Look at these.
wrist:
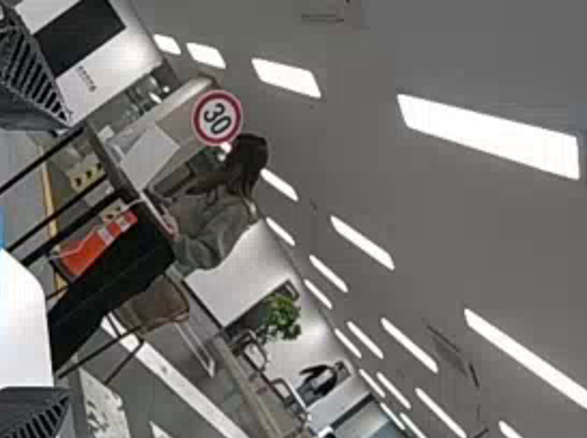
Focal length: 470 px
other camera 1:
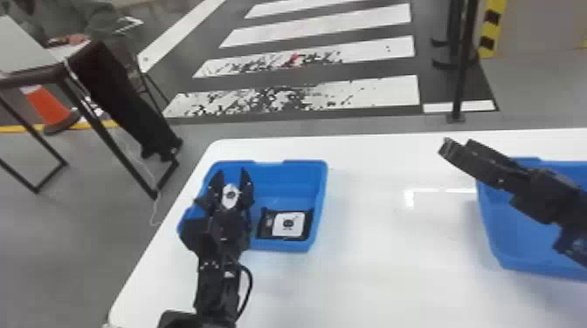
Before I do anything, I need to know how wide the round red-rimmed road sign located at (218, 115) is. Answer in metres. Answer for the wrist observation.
0.42
